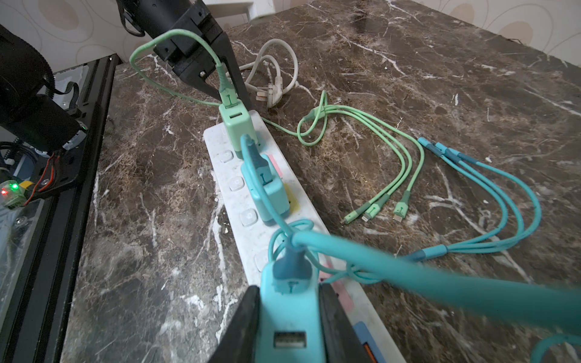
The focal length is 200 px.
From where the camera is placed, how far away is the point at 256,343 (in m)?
0.070

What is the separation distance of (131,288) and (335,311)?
223 mm

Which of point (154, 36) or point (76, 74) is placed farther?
point (76, 74)

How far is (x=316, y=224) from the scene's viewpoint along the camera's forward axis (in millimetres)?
183

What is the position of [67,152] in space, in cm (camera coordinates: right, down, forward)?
(-33.7, -3.9, 30.8)

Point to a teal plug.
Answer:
(270, 191)

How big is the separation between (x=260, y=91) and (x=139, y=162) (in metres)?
0.204

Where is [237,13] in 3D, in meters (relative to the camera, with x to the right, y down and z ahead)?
(-0.062, -0.183, 0.238)

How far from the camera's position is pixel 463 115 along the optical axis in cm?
27.2

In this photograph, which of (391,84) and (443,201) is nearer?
(443,201)

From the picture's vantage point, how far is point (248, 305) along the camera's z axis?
0.077 meters

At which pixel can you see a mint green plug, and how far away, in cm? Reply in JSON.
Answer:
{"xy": [239, 125], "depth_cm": 20.0}

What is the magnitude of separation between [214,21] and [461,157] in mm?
298

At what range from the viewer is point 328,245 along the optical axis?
0.058 meters

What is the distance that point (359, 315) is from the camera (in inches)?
5.63

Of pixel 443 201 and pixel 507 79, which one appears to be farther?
pixel 507 79

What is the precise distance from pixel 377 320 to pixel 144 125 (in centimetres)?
40.8

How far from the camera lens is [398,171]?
0.779ft

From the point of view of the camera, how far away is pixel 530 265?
0.173m
